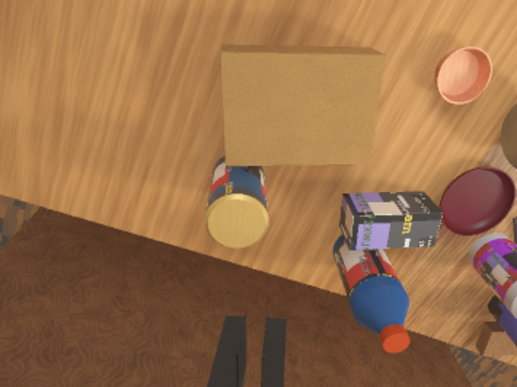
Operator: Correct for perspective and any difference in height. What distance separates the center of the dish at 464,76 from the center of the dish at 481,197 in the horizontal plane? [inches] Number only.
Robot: 7.2
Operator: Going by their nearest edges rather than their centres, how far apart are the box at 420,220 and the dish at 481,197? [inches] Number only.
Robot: 0.8
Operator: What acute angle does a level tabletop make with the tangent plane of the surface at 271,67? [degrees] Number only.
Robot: 0
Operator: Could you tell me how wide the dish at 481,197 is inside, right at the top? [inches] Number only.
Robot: 4.1
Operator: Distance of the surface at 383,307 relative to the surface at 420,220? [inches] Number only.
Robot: 4.9
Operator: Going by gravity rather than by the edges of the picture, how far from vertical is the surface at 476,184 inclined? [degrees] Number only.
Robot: 90
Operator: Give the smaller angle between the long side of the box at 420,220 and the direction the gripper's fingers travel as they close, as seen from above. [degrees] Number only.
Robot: 1
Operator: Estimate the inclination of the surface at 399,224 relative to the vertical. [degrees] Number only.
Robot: 90
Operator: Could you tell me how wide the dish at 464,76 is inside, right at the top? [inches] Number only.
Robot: 2.4
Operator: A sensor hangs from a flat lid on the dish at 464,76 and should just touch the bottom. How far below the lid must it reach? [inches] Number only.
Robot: 0.7
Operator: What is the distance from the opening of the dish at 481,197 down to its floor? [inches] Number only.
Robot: 0.5
